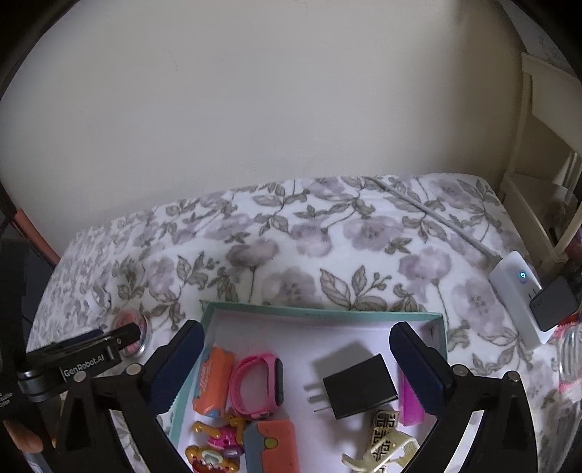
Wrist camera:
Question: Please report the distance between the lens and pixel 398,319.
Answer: 17.9 centimeters.

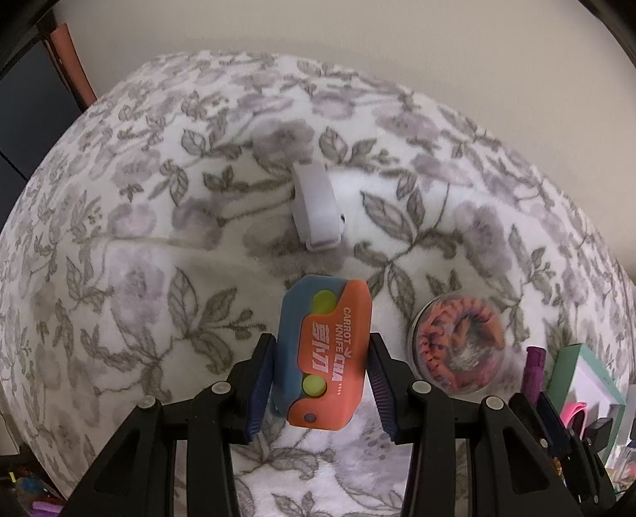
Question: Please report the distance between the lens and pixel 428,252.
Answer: 18.5 centimeters.

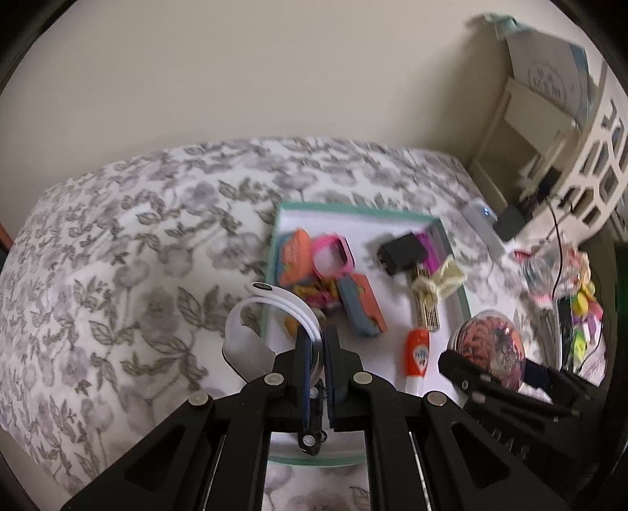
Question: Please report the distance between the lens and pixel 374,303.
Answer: 24.4 centimeters.

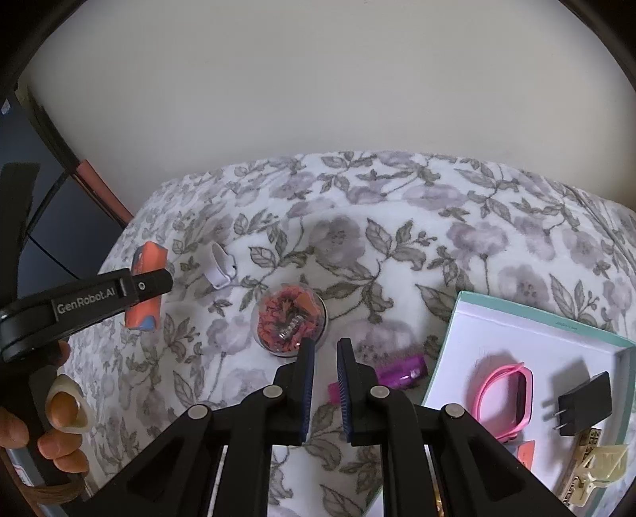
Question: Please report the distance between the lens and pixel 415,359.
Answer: 17.3 centimeters.

